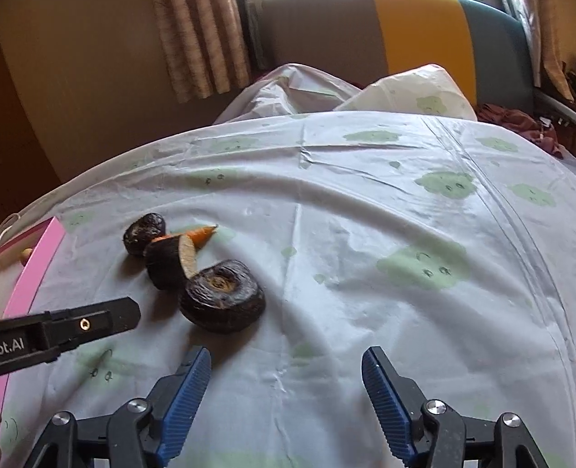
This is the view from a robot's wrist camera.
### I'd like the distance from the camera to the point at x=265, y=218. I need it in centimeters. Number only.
23.2

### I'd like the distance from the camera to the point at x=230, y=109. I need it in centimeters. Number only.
69.9

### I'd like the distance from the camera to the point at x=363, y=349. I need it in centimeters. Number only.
13.3

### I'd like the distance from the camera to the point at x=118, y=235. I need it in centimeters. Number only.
26.2

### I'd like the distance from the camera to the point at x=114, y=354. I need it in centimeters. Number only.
15.1

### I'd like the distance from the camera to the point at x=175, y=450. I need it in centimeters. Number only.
6.0

